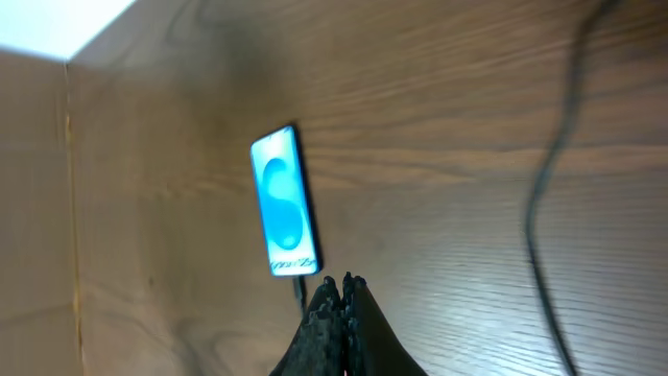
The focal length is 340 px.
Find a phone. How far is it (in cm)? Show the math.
Position in the image: (286, 213)
Endpoints: (271, 133), (297, 274)
Span in pixels = √((297 − 271)² + (274 − 133)²) = 143 px
Real span ≈ 15.5 cm
Depth = focal length × real span ÷ span in pixels = 340 × 15.5 ÷ 143 = 36.9 cm
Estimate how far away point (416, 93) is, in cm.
27.7
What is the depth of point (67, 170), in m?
0.851
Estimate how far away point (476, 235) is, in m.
0.252
